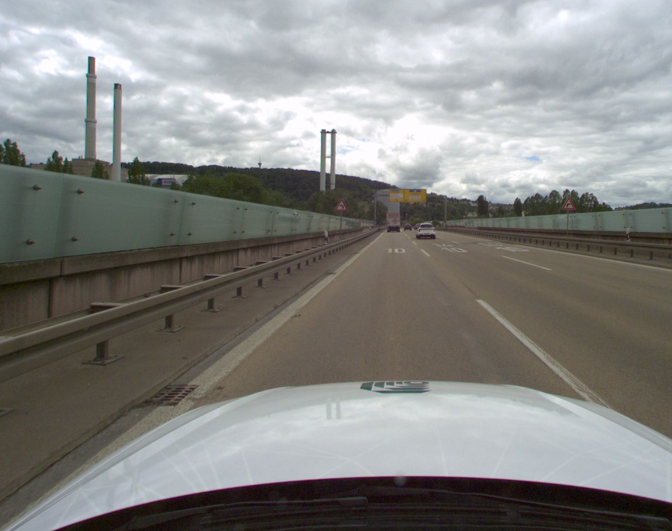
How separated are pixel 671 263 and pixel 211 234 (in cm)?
1493

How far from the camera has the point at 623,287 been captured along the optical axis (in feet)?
30.1

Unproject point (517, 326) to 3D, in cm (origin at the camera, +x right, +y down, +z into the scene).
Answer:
(273, 90, 605)

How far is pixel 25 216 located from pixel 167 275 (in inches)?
121

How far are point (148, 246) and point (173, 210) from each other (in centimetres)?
91

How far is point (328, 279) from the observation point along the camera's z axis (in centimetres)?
1215

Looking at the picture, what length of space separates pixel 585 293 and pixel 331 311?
18.4 feet

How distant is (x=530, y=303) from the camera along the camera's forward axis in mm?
7797

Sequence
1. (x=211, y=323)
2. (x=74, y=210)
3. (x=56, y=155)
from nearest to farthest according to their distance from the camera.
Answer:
(x=74, y=210) → (x=211, y=323) → (x=56, y=155)

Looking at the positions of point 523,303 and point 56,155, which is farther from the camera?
point 56,155

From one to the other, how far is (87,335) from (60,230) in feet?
6.49

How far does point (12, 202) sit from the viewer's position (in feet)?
16.3

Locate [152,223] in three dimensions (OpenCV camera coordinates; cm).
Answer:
(-300, -73, 741)

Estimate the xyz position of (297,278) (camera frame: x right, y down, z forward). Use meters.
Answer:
(-0.97, 0.31, 11.93)

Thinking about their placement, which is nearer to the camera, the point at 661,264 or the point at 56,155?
the point at 661,264

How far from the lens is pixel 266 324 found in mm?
6850

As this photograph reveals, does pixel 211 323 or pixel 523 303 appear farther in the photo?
pixel 523 303

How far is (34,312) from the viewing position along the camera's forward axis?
5.32 m

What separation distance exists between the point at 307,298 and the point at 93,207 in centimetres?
433

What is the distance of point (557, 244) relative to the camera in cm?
2613

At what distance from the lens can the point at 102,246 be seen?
640 centimetres

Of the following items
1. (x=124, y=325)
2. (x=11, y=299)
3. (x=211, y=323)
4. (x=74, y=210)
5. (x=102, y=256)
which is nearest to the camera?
(x=124, y=325)

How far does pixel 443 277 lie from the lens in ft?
38.8
